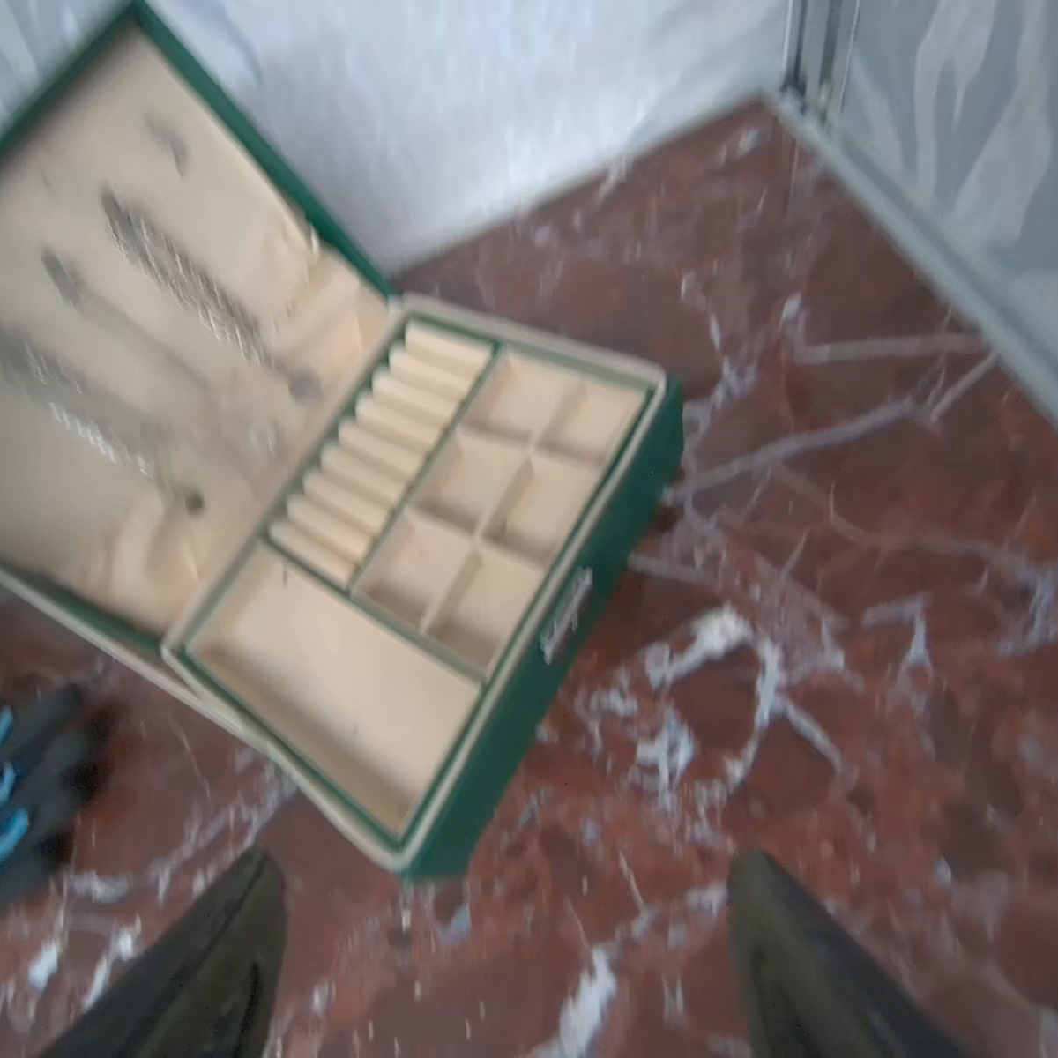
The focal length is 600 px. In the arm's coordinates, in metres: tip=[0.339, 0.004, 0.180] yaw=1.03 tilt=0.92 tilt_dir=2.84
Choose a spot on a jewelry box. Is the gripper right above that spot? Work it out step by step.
Jewelry box: at (334, 677)
Going straight down, the gripper lands at: (637, 841)
Offset right in the image ≈ -0.134 m
Offset up in the image ≈ 0.065 m
Image right, in the arm's axes = (cos(yaw), sin(yaw)) = (cos(1.03), sin(1.03)) = (0.515, 0.857)
Image up, in the arm's axes = (-sin(yaw), cos(yaw)) = (-0.857, 0.515)
Move = offset right × image right + offset up × image up = -0.134 × (0.515, 0.857) + 0.065 × (-0.857, 0.515) = (-0.125, -0.081) m
New position = tip + move = (0.339, 0.004) + (-0.125, -0.081) = (0.214, -0.077) m
Length of the move = √((-0.125)² + (-0.081)²) = 0.149 m
Lined up (within 0.02 m)? 0.149 ≥ 0.02, so no
